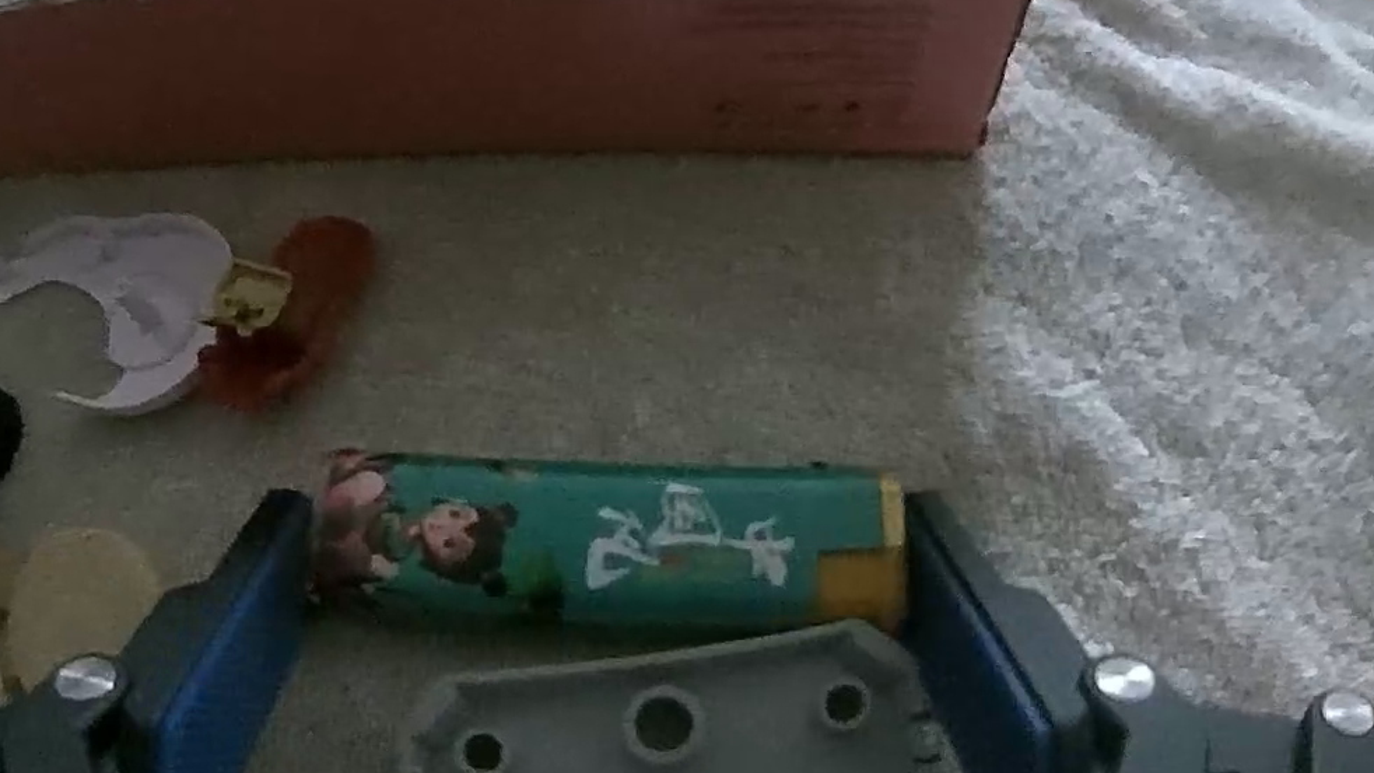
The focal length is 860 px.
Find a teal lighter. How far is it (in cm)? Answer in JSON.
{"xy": [434, 534], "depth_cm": 10.6}
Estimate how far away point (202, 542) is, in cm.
11.9
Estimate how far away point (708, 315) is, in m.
0.136
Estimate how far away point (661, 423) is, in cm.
12.7
